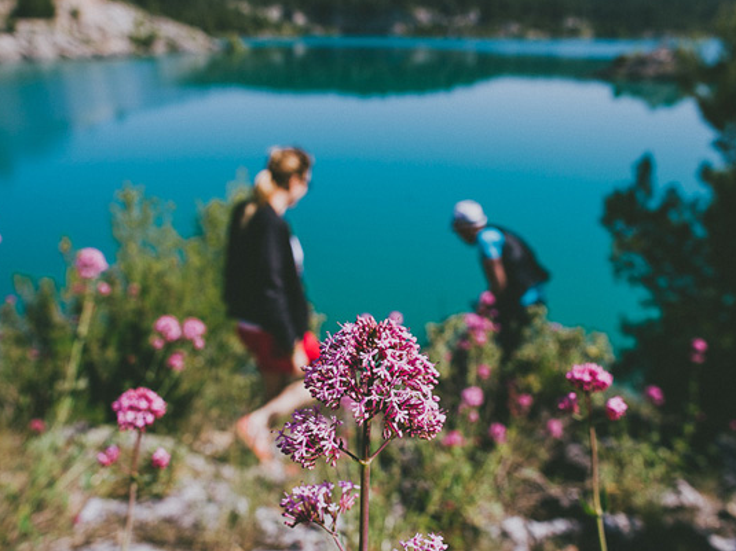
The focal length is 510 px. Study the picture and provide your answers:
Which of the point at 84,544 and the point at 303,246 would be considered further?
the point at 303,246

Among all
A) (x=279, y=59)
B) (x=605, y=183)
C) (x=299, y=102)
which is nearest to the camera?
(x=605, y=183)

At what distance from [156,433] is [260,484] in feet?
3.50

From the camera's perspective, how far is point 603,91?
2966cm

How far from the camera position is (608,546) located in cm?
287

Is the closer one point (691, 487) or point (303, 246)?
point (691, 487)

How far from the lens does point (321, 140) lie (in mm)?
17417

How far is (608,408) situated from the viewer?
1.32 meters

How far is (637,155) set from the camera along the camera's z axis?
15.5m

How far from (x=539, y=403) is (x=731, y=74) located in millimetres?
2924

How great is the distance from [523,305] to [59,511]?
3.16 m

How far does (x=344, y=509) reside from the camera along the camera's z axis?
838mm

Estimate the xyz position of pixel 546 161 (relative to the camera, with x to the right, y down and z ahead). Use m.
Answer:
(5.32, -3.40, 15.21)

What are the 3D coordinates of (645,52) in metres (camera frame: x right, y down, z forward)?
(21.58, -17.30, 39.62)

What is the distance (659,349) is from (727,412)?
725 mm

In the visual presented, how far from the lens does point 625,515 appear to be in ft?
10.3

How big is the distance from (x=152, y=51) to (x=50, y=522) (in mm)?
62732

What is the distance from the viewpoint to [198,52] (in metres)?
59.3

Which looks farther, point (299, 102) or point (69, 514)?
point (299, 102)

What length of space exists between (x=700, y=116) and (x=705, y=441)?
2.71 metres

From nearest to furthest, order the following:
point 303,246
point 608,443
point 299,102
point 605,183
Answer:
point 608,443, point 303,246, point 605,183, point 299,102

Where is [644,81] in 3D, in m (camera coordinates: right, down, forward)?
(19.52, -13.69, 36.01)

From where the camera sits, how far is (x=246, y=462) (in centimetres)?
349
